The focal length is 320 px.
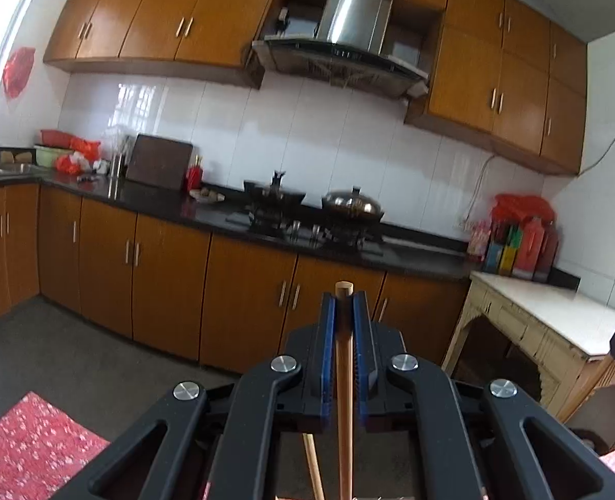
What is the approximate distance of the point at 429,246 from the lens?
1.770m

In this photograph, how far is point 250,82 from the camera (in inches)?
58.97

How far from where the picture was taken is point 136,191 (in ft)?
4.725

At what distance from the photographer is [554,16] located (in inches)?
42.74

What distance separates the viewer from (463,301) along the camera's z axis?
128.0 centimetres

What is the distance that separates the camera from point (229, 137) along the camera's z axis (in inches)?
66.04

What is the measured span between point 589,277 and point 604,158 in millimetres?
677

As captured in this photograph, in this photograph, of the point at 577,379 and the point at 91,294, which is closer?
the point at 577,379

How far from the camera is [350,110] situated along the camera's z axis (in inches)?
64.14

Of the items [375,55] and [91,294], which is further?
[91,294]

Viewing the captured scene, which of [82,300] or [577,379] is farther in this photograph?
[82,300]

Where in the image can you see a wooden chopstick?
(345, 381)

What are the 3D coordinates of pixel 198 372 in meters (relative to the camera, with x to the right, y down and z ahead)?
(-0.532, 0.587, 1.377)

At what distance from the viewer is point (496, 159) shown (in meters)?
1.656

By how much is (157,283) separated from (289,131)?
1047mm

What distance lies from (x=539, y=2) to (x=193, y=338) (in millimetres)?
2723

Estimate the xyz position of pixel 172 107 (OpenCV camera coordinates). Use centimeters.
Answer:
(-83.8, -82.7, 164.8)

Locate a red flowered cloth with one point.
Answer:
[23, 458]

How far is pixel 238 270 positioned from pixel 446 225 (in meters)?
1.229
